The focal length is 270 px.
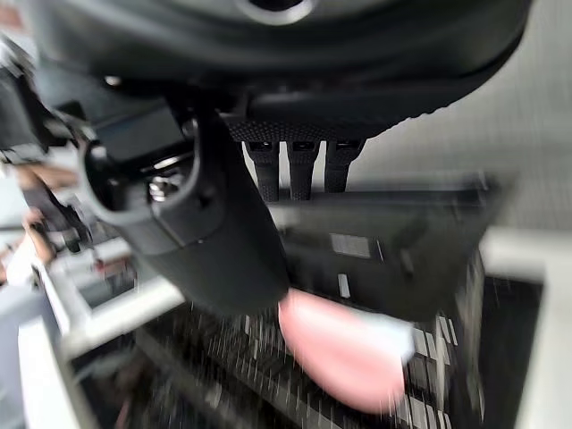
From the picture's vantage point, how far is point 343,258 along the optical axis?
19.7cm

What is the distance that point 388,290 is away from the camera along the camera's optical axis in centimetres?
17.0

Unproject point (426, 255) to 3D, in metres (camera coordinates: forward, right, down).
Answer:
(0.174, 0.088, 0.025)

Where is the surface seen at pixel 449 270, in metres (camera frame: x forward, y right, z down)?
(0.153, 0.090, 0.030)

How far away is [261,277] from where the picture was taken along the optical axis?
88mm

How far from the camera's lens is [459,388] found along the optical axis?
216 millimetres

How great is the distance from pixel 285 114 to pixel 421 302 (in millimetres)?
122

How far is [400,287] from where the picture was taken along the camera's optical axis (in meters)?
0.161

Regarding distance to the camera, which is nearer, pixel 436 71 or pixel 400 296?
pixel 436 71

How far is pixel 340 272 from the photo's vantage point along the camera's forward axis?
18.5cm

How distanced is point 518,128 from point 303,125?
23.72 inches

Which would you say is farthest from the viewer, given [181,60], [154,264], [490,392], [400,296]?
[490,392]

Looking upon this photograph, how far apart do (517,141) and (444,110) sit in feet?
0.472

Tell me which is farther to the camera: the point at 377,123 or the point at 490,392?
the point at 490,392

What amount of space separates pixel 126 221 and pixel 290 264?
0.486ft

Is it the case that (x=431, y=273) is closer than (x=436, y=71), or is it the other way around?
(x=436, y=71)

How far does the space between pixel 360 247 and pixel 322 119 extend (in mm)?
154

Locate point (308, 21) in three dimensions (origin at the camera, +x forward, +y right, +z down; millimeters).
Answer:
(43, 3, -31)

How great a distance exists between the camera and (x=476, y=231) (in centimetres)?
17.7

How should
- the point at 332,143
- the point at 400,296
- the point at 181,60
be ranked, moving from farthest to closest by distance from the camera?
the point at 400,296 → the point at 332,143 → the point at 181,60

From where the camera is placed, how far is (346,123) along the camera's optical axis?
0.229 ft

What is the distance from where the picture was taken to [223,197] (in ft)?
0.201

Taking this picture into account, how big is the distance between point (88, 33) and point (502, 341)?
1.018ft
